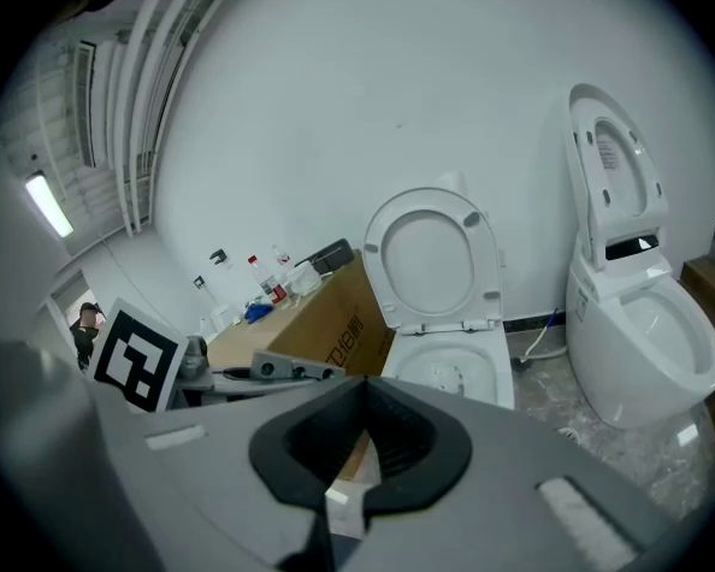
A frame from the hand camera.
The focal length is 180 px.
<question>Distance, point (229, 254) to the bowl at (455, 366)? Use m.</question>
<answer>Roughly 1.768 meters.</answer>
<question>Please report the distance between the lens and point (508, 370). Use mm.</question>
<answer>Roughly 327 millimeters.</answer>
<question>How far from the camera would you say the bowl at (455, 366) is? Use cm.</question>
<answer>Roughly 51.3 centimeters.</answer>
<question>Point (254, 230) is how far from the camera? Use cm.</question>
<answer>Roughly 110.1 centimeters.</answer>
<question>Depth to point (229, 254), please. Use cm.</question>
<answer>Roughly 140.1 centimeters.</answer>
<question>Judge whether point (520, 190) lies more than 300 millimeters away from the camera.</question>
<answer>Yes.</answer>
